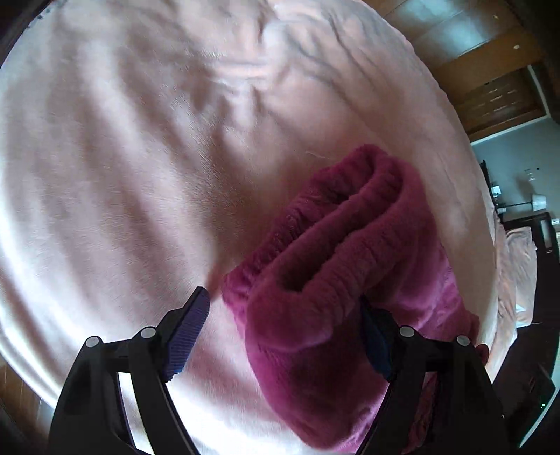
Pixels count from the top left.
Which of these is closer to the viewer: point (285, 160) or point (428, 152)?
Point (285, 160), I think.
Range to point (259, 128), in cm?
I'd say 13.8 cm.
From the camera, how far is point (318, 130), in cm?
15.4 cm, roughly.
